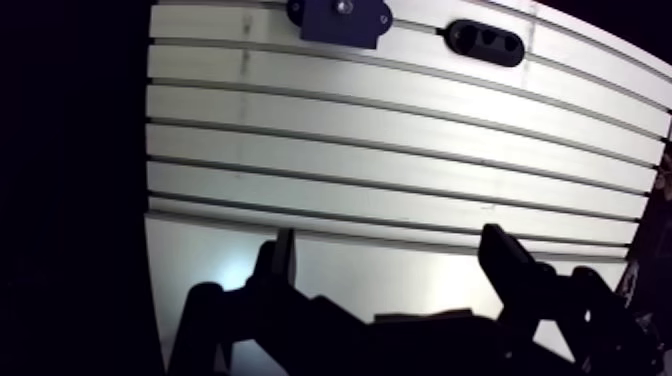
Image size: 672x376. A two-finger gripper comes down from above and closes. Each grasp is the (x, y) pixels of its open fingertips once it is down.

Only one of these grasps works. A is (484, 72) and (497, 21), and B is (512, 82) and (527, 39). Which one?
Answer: A

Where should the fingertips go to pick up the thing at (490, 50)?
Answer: [[493, 69], [500, 26]]

